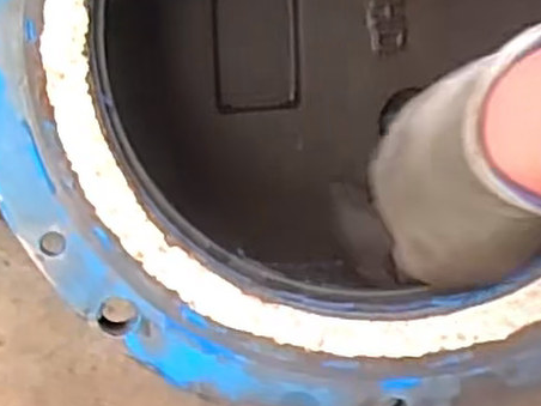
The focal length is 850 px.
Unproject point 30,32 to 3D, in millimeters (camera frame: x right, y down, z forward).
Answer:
(-101, -73, 351)

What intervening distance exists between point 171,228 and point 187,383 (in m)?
0.071

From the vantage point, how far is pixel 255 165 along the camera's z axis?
0.511 meters

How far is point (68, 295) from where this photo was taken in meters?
0.373

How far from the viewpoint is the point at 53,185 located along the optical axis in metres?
0.363

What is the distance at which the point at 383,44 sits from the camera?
1.674ft

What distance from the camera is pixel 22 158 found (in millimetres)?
358

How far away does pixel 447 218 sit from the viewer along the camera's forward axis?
1.230 ft

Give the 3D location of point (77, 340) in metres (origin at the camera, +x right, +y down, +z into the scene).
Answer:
(-0.127, 0.092, 0.553)

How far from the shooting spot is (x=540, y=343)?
41.2 cm

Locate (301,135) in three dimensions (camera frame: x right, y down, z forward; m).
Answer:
(0.015, -0.039, 0.515)

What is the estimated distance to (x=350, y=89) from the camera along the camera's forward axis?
51.2 cm

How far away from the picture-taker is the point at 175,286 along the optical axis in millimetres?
380
